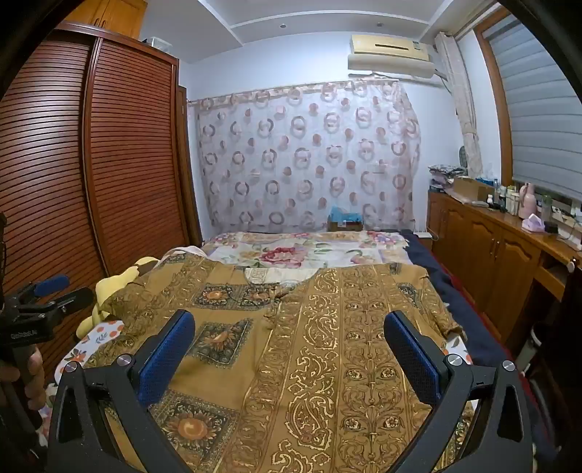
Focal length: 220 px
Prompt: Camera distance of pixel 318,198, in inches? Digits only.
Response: 83

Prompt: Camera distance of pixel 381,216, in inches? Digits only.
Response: 80

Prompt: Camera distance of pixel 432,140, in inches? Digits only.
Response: 67

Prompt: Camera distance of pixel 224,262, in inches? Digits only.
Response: 48

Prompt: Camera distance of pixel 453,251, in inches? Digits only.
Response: 58

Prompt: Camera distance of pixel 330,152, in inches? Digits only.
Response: 76

